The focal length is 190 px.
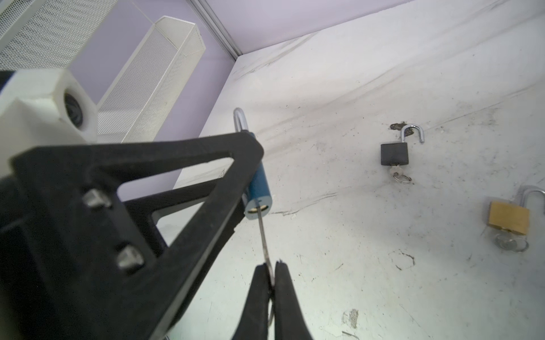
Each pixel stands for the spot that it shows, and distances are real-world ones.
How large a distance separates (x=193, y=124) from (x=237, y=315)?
51.0 centimetres

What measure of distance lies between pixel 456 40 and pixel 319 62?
23.0cm

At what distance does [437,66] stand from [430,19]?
0.106 m

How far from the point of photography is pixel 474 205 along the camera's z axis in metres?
0.209

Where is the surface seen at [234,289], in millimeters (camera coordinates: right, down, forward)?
(-59, 195, 319)

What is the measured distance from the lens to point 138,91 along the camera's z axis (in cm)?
46.8

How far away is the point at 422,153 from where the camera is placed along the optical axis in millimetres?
255

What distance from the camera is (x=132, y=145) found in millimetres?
72

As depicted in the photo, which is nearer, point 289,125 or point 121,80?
point 289,125

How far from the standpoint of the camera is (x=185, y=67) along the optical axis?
44.5 centimetres

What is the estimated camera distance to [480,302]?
180mm

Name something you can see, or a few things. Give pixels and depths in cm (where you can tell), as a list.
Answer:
- brass padlock [507, 217]
- thin silver key [262, 235]
- black padlock [393, 153]: 26.4 cm

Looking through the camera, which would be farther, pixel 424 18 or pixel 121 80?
pixel 121 80

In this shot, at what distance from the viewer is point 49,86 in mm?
92

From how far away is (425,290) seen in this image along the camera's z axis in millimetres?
202

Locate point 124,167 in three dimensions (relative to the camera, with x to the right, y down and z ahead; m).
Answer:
(-0.052, 0.001, 0.069)

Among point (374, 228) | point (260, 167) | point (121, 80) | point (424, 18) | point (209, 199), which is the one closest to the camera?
point (209, 199)
